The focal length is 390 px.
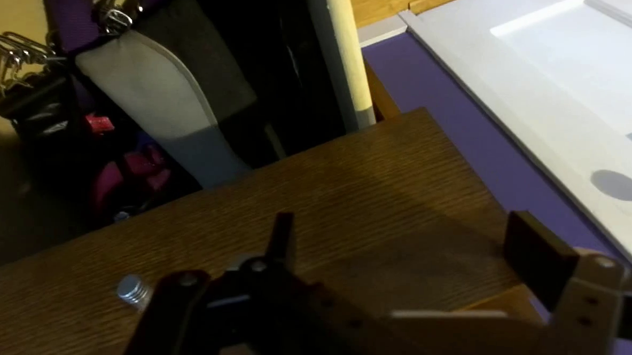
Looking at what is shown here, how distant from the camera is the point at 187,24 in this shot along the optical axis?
0.316 m

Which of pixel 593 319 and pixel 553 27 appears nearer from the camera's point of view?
pixel 593 319

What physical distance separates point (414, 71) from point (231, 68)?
1.107m

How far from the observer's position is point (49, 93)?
36.4 centimetres

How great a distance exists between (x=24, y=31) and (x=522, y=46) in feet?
4.542

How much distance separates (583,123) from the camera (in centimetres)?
102.9

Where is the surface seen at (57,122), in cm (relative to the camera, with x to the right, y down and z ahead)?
(-24.0, -5.1, 37.2)

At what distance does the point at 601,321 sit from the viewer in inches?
3.25

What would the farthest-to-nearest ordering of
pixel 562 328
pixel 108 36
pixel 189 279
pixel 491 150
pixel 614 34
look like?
1. pixel 614 34
2. pixel 491 150
3. pixel 108 36
4. pixel 189 279
5. pixel 562 328

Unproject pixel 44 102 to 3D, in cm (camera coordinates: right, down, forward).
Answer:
(-24.8, -6.8, 36.6)

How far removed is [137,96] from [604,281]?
0.333 meters

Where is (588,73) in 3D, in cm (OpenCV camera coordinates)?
(81.2, -31.0, 114.8)

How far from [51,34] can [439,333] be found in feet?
1.315

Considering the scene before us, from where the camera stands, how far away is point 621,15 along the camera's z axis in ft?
4.080

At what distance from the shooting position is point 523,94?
1.149 m

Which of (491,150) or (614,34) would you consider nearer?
(491,150)

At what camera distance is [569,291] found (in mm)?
93

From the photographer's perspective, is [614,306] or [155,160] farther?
[155,160]

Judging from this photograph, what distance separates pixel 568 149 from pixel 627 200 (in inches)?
7.25

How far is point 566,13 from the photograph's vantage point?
135.2 cm

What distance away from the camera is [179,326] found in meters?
0.090

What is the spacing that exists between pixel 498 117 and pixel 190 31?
0.979 meters

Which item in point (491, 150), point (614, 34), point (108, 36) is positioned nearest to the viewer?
point (108, 36)
